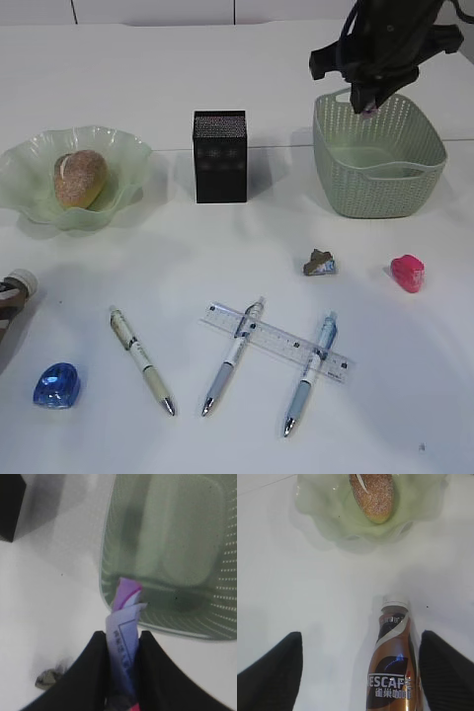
Give me the range from the camera to the point at x=149, y=521. Round it.
~31 cm.
Of the point at x=87, y=614 and the point at x=142, y=659, which is a longer way from the camera?
The point at x=87, y=614.
Tell me how far it is between the point at x=76, y=567 and the point at x=99, y=611. Round it.
~6 cm.
Which would the camera see as farther away: the point at x=76, y=567 or the point at x=154, y=697?
The point at x=76, y=567.
